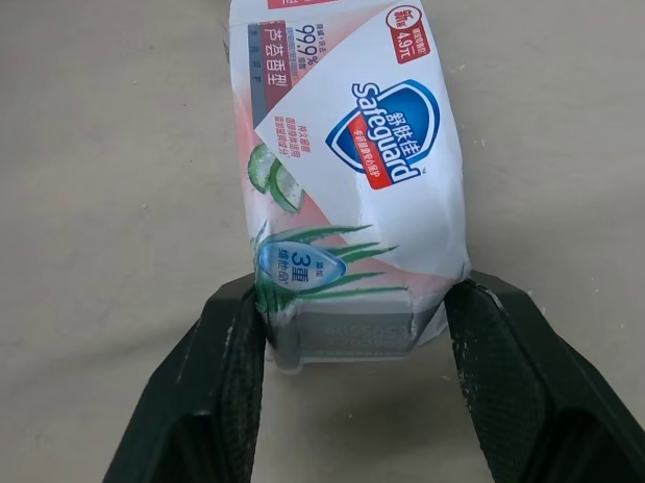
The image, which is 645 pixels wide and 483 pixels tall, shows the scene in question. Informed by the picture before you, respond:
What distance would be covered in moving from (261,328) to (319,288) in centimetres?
1.5

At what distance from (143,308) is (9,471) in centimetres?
5.0

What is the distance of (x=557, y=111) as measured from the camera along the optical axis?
0.454 ft

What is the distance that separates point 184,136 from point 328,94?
7.2cm

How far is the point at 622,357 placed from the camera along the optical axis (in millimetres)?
100

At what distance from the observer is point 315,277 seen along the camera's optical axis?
84 millimetres

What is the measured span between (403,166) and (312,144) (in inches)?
0.85

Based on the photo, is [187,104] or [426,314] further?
[187,104]

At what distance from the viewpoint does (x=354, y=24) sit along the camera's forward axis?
11.1 cm

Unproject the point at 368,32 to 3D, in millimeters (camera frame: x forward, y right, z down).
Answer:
(110, 12, -56)

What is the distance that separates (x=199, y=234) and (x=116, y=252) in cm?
2.7

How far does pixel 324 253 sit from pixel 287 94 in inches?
1.69

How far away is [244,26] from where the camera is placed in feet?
0.360

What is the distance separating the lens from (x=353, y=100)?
0.328ft

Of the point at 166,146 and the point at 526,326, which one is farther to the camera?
the point at 166,146

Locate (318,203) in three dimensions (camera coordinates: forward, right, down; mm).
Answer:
(89, -1, -8)

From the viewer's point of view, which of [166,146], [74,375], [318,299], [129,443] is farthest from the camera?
[166,146]

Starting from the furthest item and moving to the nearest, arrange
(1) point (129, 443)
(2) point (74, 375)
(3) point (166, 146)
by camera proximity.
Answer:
(3) point (166, 146)
(2) point (74, 375)
(1) point (129, 443)

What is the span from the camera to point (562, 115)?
137 millimetres

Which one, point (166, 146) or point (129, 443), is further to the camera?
point (166, 146)

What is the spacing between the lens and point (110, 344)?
0.382 feet

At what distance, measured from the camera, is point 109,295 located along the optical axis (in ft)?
0.406

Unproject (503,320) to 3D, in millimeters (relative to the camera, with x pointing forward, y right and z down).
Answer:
(71, 31, 14)
